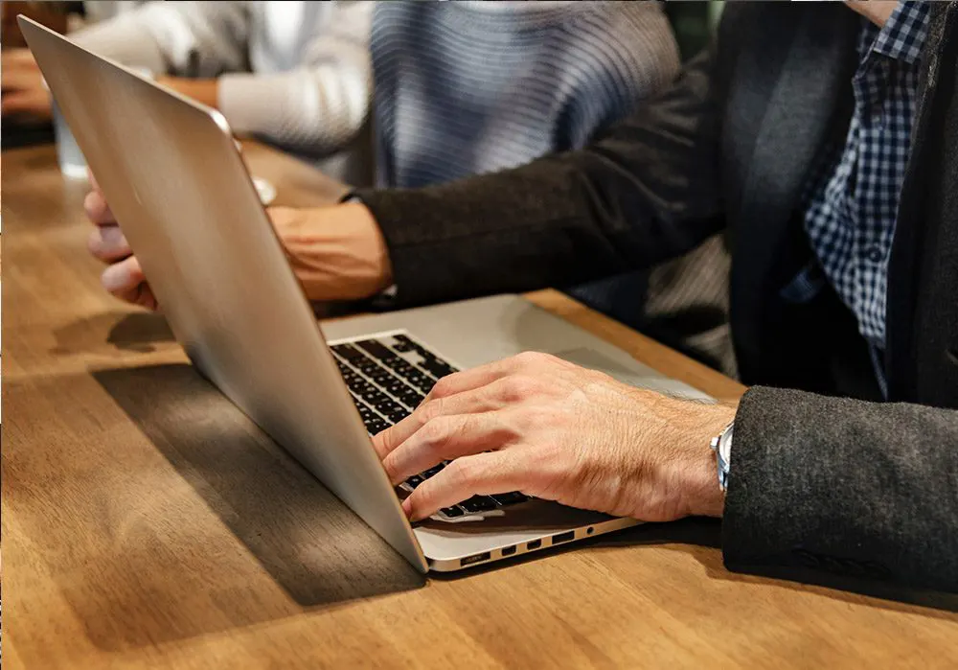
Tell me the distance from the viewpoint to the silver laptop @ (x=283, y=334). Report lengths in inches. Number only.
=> 29.0
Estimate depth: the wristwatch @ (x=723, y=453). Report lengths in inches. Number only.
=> 30.8
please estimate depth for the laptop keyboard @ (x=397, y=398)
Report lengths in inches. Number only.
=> 34.9
